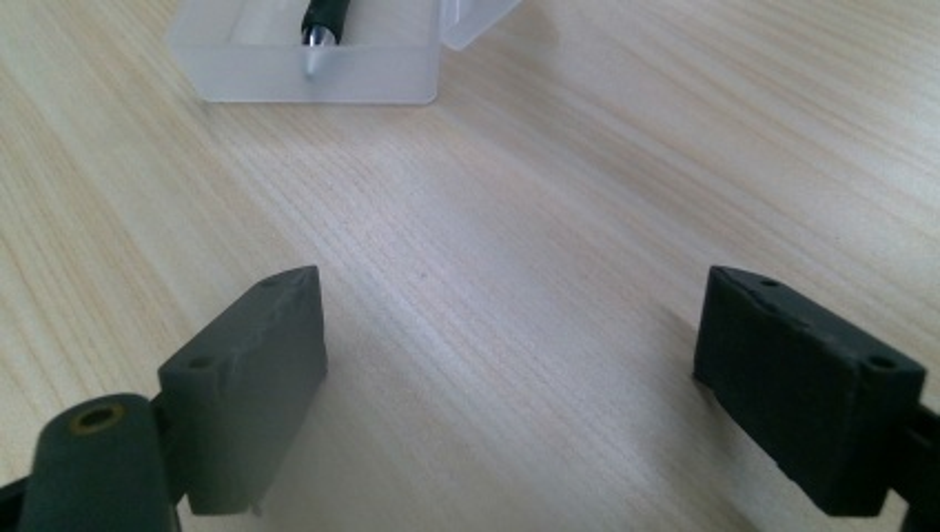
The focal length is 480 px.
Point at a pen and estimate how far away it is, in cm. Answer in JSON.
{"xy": [324, 23], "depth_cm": 14.1}
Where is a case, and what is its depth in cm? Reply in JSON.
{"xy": [264, 60], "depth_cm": 12.6}
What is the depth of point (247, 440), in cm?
6.4
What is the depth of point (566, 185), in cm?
12.6
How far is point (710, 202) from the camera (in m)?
0.123
